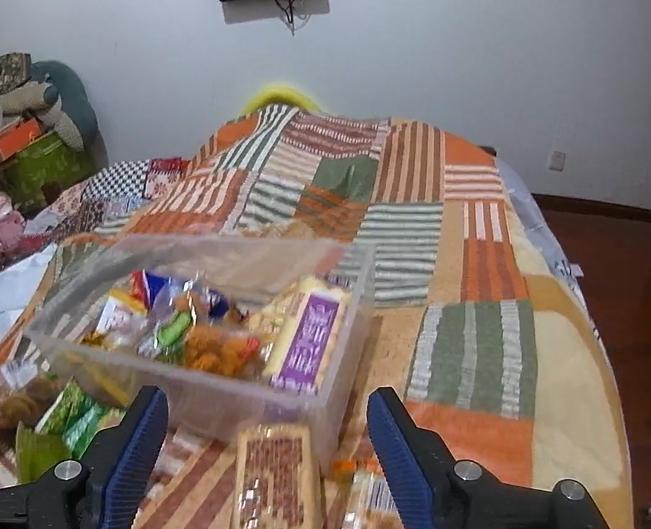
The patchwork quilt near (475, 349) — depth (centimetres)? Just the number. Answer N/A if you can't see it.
27.5

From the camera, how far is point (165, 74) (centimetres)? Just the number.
141.8

